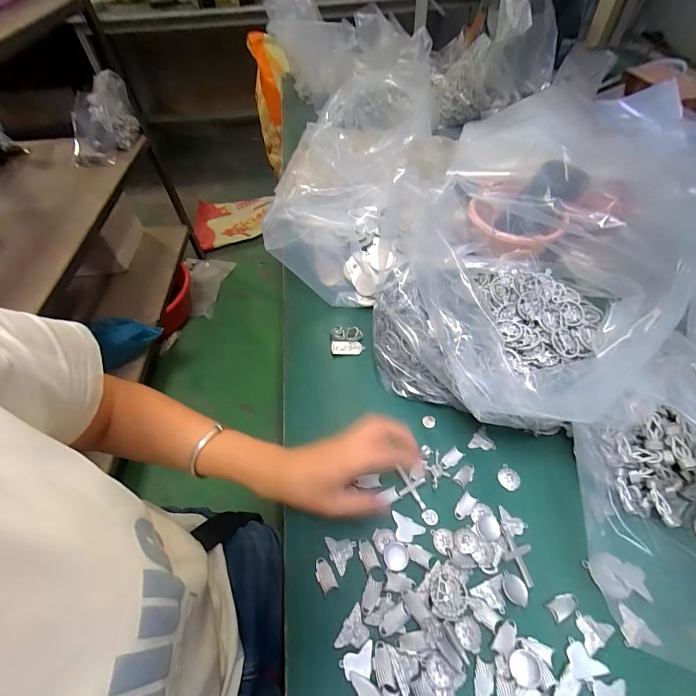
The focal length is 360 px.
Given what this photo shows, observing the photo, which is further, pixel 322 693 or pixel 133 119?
pixel 133 119

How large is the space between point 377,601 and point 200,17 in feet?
6.329

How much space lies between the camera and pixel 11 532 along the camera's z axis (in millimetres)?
167

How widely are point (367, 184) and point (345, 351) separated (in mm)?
283

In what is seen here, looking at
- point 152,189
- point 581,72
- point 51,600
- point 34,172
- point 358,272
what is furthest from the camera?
point 152,189

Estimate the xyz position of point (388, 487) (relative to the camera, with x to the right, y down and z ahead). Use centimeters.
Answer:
(4.4, 15.2, 39.2)

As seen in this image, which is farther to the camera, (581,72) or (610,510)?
(581,72)

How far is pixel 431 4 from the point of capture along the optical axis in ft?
4.494

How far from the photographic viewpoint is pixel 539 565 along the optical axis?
35.0cm

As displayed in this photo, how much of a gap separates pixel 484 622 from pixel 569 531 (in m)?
0.127

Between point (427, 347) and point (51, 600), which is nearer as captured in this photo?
point (51, 600)

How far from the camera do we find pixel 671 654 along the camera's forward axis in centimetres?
30.4

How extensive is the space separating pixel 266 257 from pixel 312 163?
1019mm

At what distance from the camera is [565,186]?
21.40 inches

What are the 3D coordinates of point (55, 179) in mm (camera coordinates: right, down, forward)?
(-918, -528, 1131)

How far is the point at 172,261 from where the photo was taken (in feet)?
4.736

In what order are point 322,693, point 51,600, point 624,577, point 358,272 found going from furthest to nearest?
point 358,272, point 624,577, point 322,693, point 51,600

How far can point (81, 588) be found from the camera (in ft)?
0.566

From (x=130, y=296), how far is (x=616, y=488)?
5.021ft

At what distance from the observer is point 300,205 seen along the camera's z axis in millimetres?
582

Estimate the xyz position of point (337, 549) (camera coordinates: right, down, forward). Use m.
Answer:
(-0.011, 0.200, 0.359)

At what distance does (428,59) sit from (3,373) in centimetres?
109.8

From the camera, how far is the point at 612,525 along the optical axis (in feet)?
1.185
